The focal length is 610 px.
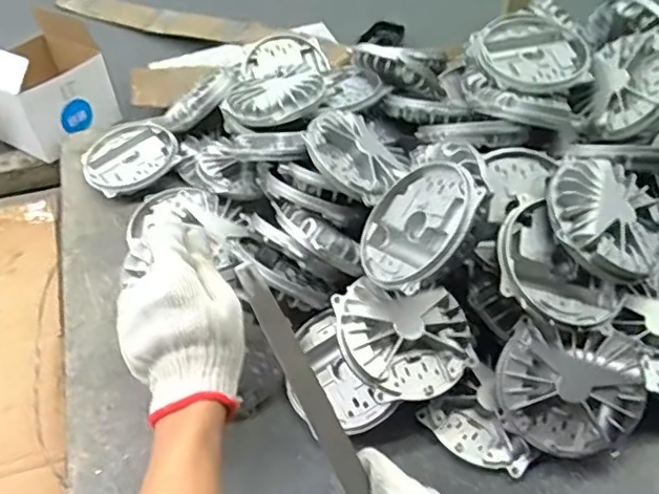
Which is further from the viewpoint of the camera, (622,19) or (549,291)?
(622,19)

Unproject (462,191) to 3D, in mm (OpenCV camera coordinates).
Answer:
(98, -41, 454)

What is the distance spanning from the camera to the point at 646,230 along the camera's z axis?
0.510m

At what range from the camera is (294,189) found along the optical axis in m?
0.555

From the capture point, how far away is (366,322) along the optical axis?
1.571 feet

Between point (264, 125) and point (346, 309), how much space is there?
244 millimetres

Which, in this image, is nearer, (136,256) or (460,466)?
(460,466)

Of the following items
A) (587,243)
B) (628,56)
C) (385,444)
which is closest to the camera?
(587,243)

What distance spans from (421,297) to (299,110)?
253mm

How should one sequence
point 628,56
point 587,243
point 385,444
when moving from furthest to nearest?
point 628,56, point 385,444, point 587,243

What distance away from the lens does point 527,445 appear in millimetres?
496

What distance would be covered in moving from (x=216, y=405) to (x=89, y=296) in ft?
0.806

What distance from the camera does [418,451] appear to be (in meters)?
0.514

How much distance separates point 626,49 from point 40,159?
0.716 m

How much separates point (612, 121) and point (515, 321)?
0.252 meters

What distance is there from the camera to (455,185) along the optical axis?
46.4 cm

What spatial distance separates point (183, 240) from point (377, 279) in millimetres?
159

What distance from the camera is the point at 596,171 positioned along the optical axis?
20.06 inches

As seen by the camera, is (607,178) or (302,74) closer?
(607,178)

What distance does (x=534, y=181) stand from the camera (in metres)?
0.530

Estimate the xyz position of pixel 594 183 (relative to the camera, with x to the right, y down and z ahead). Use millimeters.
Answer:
(212, -51, 499)

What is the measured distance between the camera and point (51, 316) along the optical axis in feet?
2.045

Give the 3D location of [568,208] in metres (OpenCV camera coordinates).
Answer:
(0.186, -0.030, 0.484)
